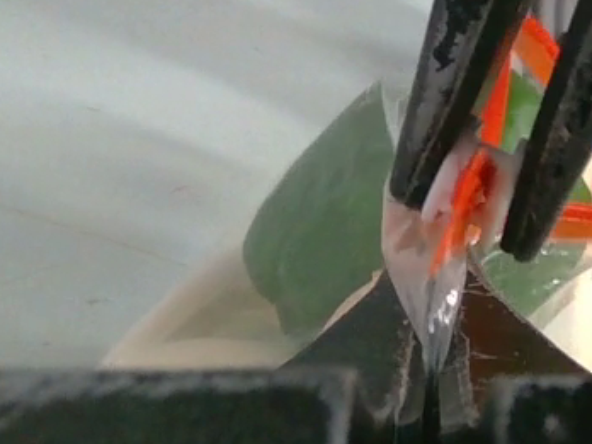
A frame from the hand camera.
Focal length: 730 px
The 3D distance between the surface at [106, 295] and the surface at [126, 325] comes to 0.017m.
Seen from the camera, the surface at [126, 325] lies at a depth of 0.340m.
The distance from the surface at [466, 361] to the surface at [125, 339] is 0.272m.
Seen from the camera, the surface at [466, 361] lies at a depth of 0.081m.
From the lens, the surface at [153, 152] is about 0.390m away.
